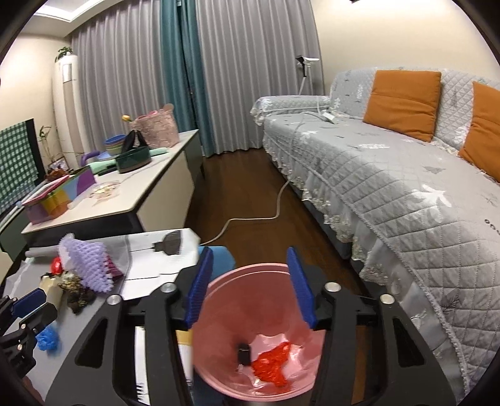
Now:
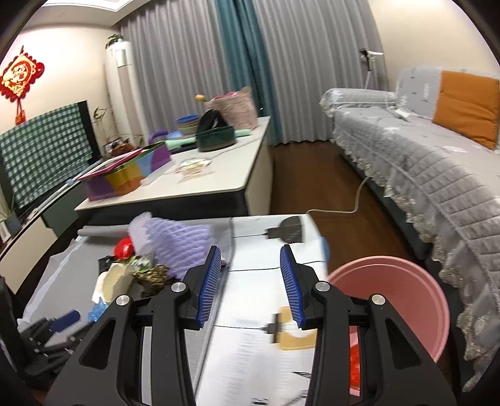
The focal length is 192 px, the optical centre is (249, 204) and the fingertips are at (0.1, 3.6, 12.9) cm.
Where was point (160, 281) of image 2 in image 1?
[76, 289]
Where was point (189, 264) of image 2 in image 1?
[91, 274]
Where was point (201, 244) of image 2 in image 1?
[96, 258]
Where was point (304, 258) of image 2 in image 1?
[177, 268]
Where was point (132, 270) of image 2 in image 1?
[59, 281]
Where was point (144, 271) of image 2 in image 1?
[67, 282]
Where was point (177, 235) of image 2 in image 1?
[82, 251]
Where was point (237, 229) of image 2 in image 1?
[132, 245]
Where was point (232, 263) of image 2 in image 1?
[128, 273]
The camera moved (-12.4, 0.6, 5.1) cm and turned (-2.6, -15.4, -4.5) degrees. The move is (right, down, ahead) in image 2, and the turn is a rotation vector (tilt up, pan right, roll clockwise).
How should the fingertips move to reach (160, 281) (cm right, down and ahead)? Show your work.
In image 1: (76, 289)
Lens distortion: too large to triangulate
Estimated depth ≈ 23.8 cm
Right of the camera ≈ -12.7 cm
Down from the camera ≈ 11.0 cm
Offset = (right, down, depth) - fingertips = (-12.7, 11.0, 23.8) - (0.1, 3.6, 12.9) = (-12.8, 7.4, 10.9) cm
Between the fingers? no
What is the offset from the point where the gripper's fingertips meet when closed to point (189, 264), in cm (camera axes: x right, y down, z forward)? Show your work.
In image 1: (91, 274)
Lens distortion: too large to triangulate
Estimated depth ≈ 24.7 cm
Right of the camera ≈ -8.4 cm
Down from the camera ≈ 8.3 cm
Offset = (right, down, depth) - fingertips = (-8.4, 8.3, 24.7) - (0.1, 3.6, 12.9) = (-8.5, 4.7, 11.8) cm
Between the fingers? no
